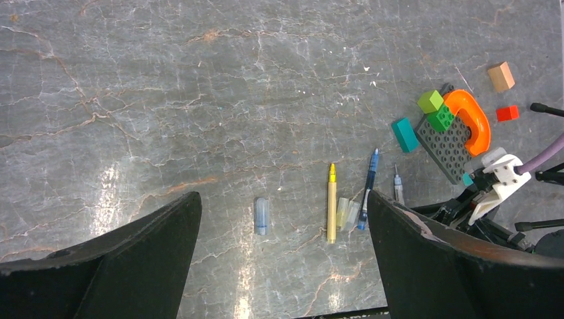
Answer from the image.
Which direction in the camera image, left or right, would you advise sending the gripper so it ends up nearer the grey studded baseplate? right
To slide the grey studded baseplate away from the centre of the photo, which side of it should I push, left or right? left
